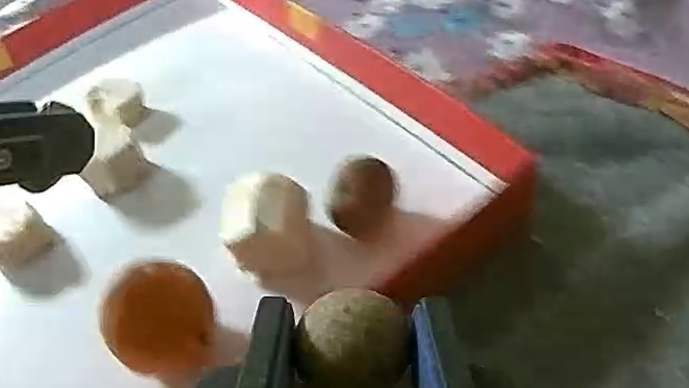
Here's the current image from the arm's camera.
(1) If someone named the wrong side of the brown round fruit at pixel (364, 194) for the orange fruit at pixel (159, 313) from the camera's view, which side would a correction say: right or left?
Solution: Left
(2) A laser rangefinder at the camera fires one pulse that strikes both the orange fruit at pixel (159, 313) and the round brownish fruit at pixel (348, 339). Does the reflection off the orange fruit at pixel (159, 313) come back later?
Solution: Yes
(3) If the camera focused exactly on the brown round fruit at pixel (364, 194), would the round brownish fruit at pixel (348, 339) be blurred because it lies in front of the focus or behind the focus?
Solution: In front of the focus
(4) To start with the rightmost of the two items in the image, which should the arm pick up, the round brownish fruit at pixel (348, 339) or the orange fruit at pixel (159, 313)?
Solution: The round brownish fruit
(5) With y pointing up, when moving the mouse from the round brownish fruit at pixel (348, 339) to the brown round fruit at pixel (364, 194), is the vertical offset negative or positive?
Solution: Positive
